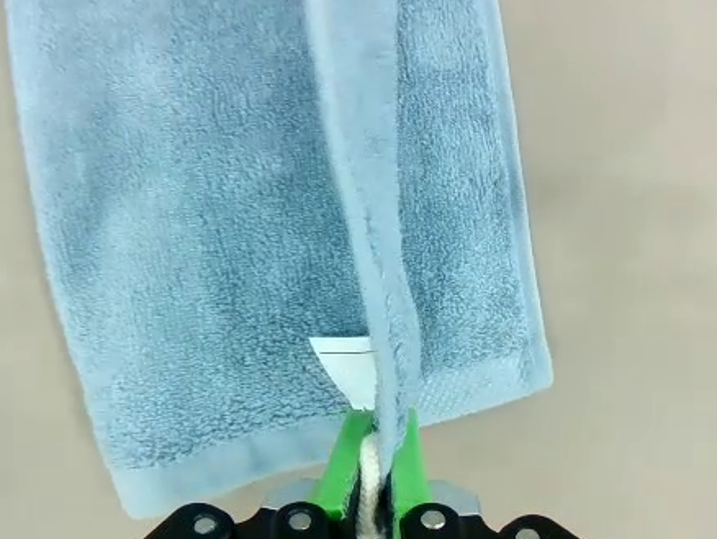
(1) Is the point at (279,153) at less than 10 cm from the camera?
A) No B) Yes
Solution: A)
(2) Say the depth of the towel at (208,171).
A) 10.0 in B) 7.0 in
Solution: B)
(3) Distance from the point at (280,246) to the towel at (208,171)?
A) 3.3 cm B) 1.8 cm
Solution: A)
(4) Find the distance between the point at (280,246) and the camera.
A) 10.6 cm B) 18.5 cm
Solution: B)
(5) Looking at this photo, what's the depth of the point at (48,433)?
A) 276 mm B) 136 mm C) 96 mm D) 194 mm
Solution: D)
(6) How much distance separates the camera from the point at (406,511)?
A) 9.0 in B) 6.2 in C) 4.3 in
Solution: C)
